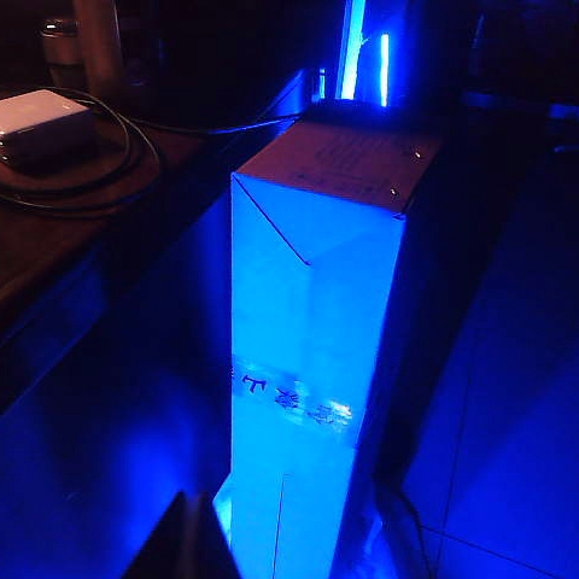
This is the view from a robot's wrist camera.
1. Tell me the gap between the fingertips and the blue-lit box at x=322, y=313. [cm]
29.0 centimeters
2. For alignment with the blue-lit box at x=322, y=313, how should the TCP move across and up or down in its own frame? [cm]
right by 5.8 centimeters, down by 13.1 centimeters
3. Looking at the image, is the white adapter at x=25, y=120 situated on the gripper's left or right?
left
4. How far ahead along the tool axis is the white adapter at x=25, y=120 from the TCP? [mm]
369 millimeters
